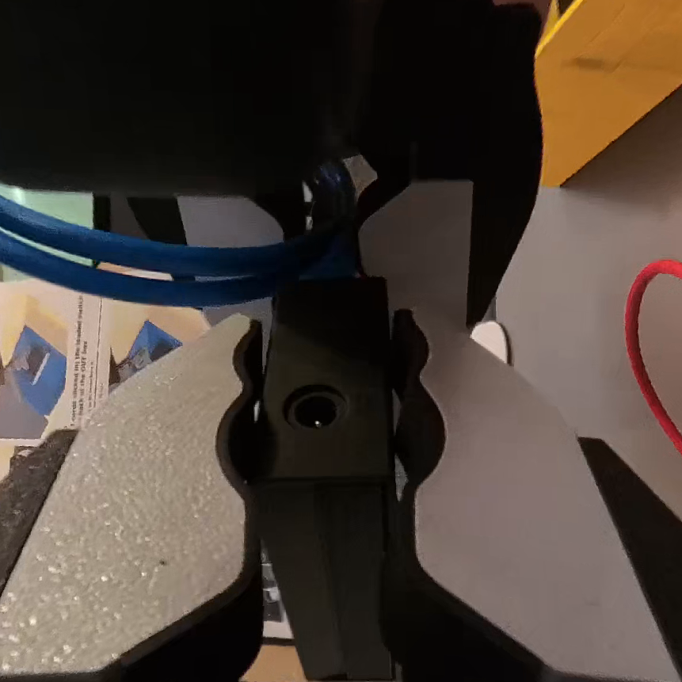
Input: Report the depth value at the spot at (577,568). Use inches.
Output: 2.9 in.
Input: Could you estimate how far the small black rectangular switch seen at (329,392) is from the camera? Use inches.
Output: 4.4 in.
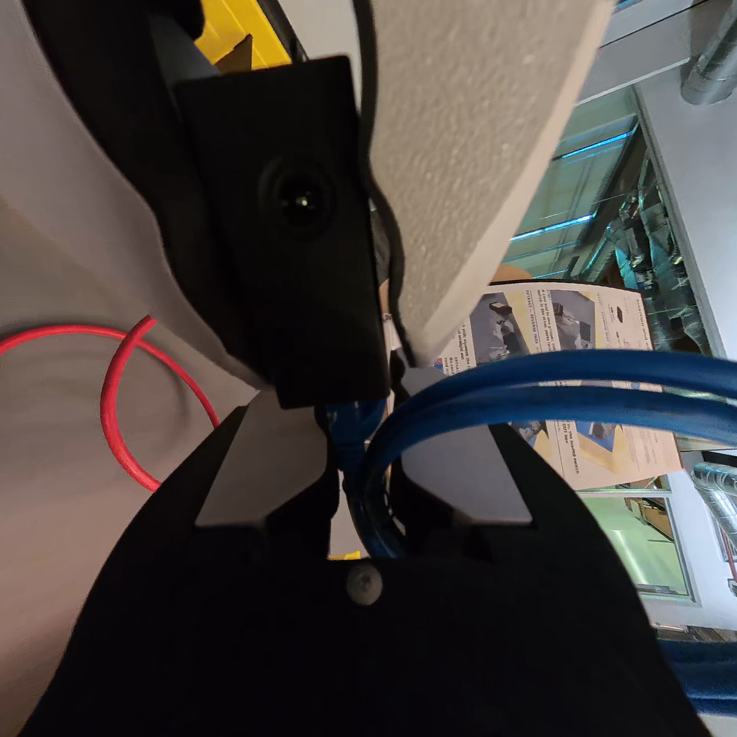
Input: Report the depth value at the spot at (678,39). Use inches.
Output: 90.5 in.
Input: Could you estimate how far the spot at (555,114) is from the camera? Use inches.
Output: 1.4 in.
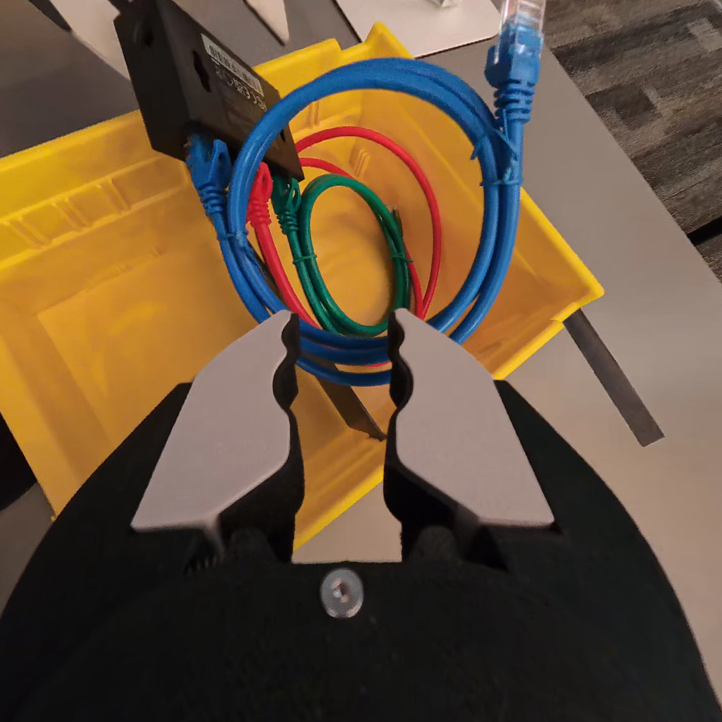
Input: Report the depth value at the spot at (56,220). Use inches.
Output: 7.5 in.
Input: Could you estimate how far the grey table seen at (669,514) is from the camera? Use inches.
Output: 11.9 in.
